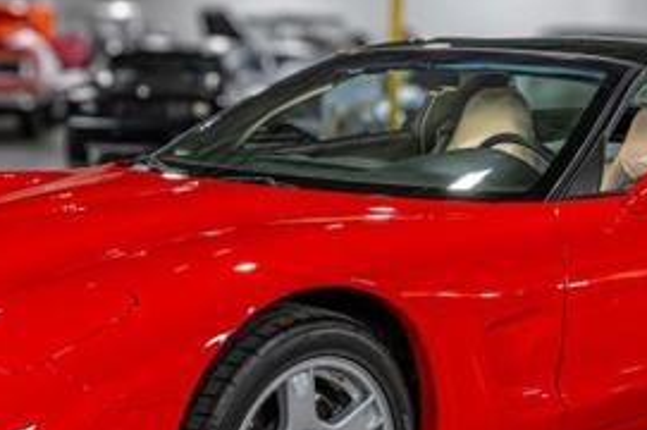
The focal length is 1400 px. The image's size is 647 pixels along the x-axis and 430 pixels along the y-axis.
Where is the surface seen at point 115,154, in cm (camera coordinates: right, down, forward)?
(-166, -48, 1118)

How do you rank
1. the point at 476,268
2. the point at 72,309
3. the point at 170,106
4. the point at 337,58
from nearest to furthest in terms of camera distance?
the point at 72,309, the point at 476,268, the point at 337,58, the point at 170,106

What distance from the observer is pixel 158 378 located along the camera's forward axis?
7.48ft

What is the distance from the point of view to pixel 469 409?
2792 mm

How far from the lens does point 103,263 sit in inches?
97.8

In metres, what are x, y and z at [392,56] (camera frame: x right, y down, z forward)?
(0.18, -0.42, 3.74)

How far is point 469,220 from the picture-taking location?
9.42 ft

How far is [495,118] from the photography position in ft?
11.7

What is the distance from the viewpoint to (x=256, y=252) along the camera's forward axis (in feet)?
8.33

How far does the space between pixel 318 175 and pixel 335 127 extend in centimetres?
277

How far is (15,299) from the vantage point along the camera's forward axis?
7.78ft

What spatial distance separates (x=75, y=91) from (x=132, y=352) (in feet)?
30.5

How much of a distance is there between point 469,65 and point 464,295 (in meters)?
0.97

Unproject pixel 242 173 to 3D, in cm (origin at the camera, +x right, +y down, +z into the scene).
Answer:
(-19, -10, 326)

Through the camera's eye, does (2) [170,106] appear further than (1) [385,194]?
Yes

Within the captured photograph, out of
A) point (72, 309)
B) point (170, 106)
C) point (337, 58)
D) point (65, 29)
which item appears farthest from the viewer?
point (65, 29)

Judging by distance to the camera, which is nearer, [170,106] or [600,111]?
[600,111]

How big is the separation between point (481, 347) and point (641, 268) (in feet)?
1.72

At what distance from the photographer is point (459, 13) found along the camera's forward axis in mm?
25337

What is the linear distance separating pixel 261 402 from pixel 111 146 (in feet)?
29.1

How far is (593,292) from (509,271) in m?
0.26

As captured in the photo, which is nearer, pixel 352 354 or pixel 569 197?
pixel 352 354

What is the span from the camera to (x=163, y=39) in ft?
68.9
